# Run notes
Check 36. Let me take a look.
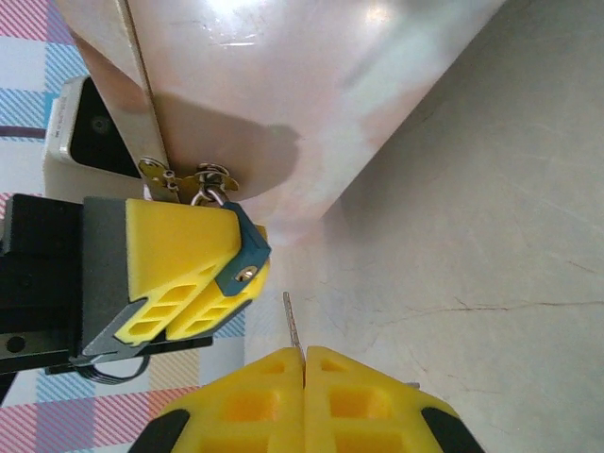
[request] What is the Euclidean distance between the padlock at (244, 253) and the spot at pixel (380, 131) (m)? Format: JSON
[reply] {"value_m": 0.06}
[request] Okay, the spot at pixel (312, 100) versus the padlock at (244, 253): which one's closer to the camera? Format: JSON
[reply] {"value": "spot at pixel (312, 100)"}
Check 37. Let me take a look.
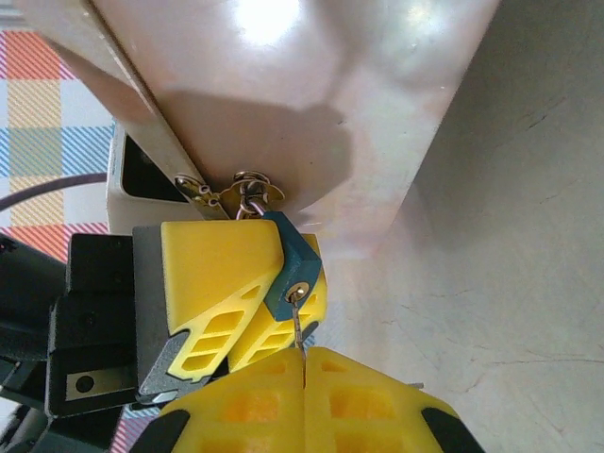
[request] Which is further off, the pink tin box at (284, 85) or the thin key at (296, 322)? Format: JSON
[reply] {"value": "thin key"}
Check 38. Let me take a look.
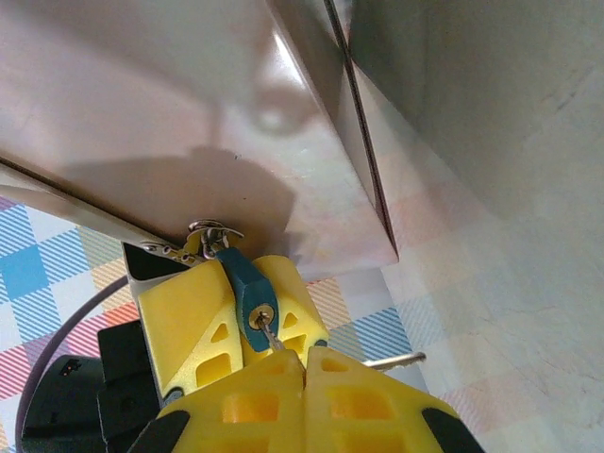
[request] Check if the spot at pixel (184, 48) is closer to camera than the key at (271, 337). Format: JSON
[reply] {"value": true}
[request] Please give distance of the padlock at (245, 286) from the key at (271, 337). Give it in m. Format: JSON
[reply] {"value_m": 0.02}
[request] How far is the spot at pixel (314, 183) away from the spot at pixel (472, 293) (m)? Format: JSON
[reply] {"value_m": 0.15}
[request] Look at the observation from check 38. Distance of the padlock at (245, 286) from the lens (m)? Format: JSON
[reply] {"value_m": 0.10}
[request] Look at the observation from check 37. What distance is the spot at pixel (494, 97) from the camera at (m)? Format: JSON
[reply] {"value_m": 0.15}
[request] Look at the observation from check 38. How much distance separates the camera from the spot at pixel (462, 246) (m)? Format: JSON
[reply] {"value_m": 0.20}
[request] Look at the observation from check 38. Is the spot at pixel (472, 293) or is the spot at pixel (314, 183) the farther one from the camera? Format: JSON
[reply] {"value": "spot at pixel (472, 293)"}
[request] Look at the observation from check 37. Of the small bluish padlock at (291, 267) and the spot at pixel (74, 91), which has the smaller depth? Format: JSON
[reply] {"value": "small bluish padlock at (291, 267)"}
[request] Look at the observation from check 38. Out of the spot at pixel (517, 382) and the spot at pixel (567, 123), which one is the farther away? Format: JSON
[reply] {"value": "spot at pixel (517, 382)"}
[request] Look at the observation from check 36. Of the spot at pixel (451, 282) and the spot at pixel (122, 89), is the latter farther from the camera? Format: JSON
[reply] {"value": false}
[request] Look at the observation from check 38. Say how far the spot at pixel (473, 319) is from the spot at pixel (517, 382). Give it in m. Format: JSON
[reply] {"value_m": 0.04}
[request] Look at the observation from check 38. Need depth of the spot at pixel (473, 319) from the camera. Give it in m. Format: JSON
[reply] {"value_m": 0.23}
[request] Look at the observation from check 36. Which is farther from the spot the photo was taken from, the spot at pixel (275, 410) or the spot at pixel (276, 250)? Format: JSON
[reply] {"value": "spot at pixel (276, 250)"}
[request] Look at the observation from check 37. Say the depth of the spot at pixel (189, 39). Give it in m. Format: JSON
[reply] {"value_m": 0.07}
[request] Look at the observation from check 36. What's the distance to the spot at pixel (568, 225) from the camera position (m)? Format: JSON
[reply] {"value_m": 0.10}
